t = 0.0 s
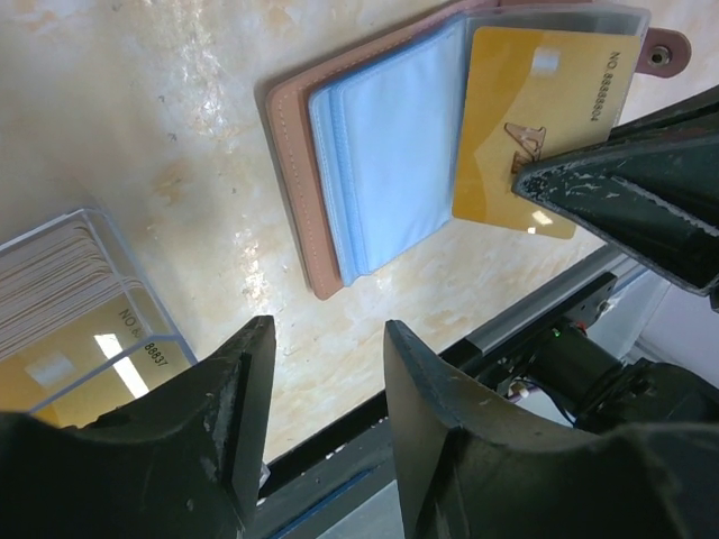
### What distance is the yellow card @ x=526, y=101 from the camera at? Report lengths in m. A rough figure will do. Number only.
0.19

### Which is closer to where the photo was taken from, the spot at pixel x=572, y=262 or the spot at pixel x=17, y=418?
spot at pixel x=17, y=418

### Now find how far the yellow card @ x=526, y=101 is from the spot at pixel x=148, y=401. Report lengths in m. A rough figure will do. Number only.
0.17

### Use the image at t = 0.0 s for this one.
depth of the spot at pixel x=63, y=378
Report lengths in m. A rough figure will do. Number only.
0.12

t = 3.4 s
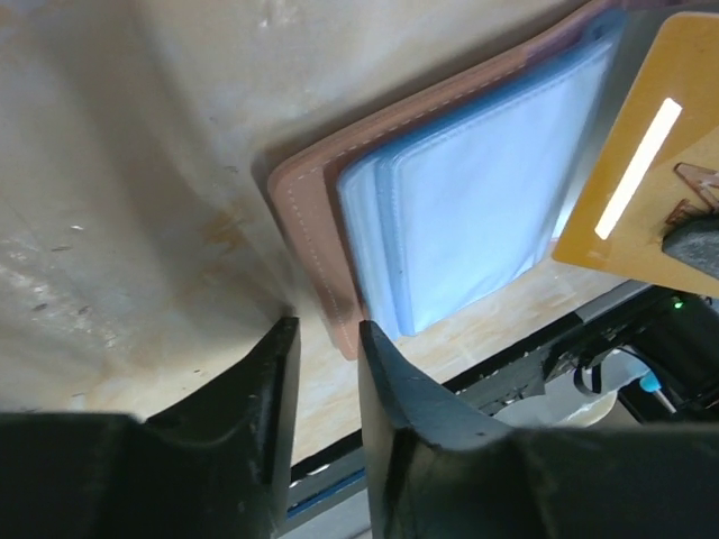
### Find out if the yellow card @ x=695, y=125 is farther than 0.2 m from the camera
No

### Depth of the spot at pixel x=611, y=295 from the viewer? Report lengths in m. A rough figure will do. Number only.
0.34

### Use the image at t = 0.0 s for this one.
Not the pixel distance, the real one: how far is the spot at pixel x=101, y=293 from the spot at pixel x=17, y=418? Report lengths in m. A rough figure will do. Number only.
0.09

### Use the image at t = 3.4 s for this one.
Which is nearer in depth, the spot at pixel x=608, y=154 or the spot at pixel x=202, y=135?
spot at pixel x=202, y=135

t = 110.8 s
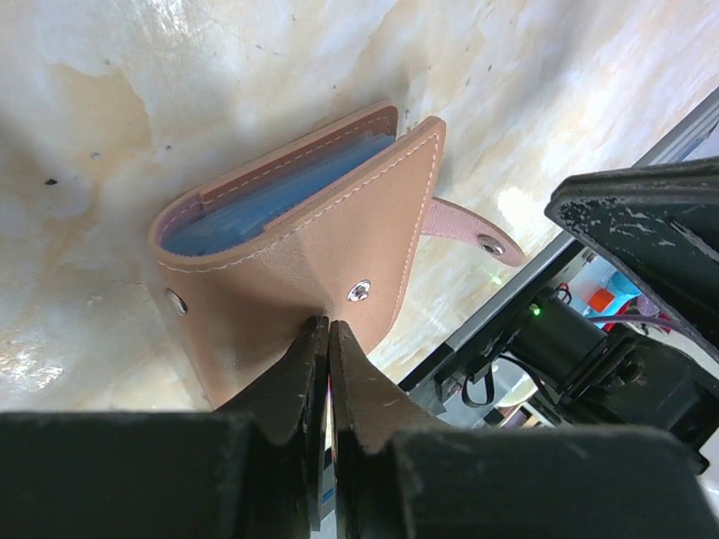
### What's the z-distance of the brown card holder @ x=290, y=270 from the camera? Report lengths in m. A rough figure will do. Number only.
0.11

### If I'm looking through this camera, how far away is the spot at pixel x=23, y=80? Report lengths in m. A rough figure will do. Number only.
0.07

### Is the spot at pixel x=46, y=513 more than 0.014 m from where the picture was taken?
Yes

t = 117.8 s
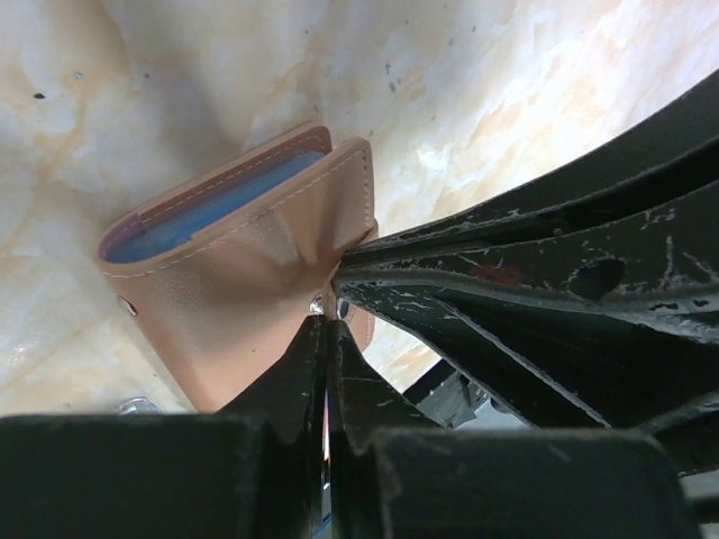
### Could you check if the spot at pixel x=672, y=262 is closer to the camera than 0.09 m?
Yes

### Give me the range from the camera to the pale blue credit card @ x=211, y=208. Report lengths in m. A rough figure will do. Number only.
0.12

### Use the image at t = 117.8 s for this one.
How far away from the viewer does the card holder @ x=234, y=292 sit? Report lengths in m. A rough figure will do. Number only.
0.12

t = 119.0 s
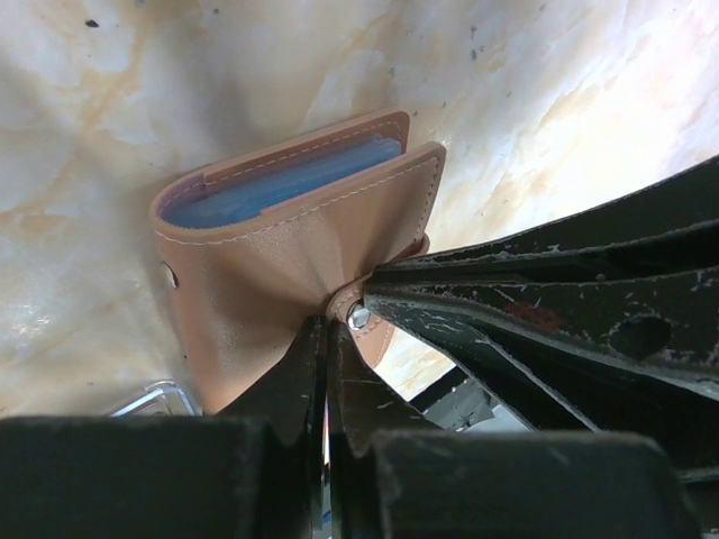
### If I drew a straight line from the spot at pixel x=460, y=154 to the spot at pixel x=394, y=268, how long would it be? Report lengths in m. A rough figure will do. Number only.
0.05

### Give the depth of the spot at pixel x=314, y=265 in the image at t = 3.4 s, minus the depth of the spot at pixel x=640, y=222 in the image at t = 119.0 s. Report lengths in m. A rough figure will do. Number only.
0.03

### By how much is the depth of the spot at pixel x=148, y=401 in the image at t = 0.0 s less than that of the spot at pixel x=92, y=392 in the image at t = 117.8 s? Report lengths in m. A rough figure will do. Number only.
0.06

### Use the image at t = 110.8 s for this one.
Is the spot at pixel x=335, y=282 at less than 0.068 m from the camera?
No

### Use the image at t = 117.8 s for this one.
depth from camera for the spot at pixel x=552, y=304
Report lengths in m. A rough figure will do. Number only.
0.09

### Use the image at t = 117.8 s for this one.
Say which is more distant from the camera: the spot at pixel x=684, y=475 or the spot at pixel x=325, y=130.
spot at pixel x=325, y=130

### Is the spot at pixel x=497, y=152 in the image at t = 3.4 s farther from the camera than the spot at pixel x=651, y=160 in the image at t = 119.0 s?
No

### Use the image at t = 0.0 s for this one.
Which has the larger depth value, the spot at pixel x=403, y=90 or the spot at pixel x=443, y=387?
spot at pixel x=403, y=90

